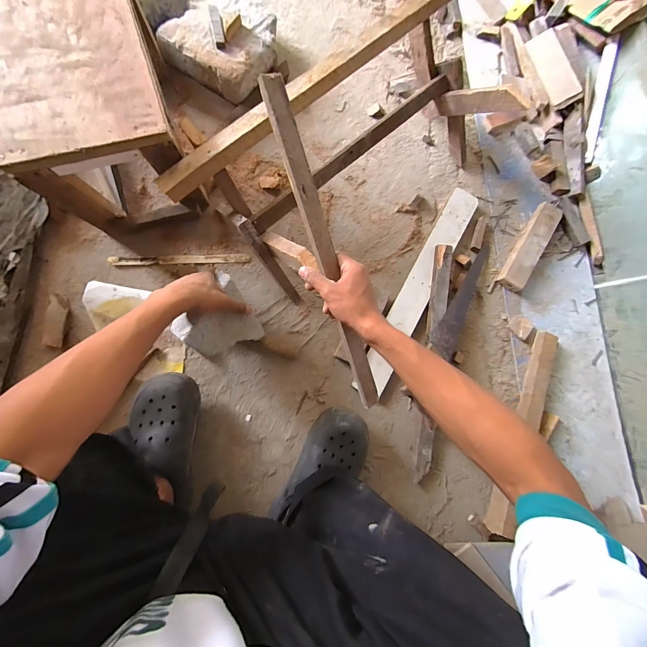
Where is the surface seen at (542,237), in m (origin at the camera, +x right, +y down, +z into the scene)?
(0.488, -0.192, 0.656)

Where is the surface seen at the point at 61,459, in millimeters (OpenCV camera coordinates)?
(-233, 121, 261)

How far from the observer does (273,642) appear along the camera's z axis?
0.818 ft

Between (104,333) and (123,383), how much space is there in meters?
0.06

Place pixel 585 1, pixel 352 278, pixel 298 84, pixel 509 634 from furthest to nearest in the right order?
pixel 585 1 → pixel 298 84 → pixel 352 278 → pixel 509 634

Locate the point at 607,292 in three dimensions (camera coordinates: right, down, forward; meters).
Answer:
(0.652, -0.072, 0.674)

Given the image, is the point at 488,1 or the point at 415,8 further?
the point at 488,1

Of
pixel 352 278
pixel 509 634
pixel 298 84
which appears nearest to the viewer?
pixel 509 634

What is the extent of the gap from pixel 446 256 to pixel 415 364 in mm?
366

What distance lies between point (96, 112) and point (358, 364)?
0.52m

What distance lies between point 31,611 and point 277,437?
1.269ft

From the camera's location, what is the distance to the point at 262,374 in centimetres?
60.5

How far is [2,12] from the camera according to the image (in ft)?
1.36

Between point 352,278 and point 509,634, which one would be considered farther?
point 352,278

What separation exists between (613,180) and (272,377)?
87.9 cm

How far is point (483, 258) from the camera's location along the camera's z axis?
0.66 metres

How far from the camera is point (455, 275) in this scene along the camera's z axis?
657 millimetres

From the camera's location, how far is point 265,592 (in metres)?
0.30

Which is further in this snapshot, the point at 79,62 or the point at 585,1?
the point at 585,1

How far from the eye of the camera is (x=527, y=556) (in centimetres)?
22.5

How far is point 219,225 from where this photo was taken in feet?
2.07

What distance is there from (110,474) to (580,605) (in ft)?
1.65

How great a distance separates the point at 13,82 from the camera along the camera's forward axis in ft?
1.33
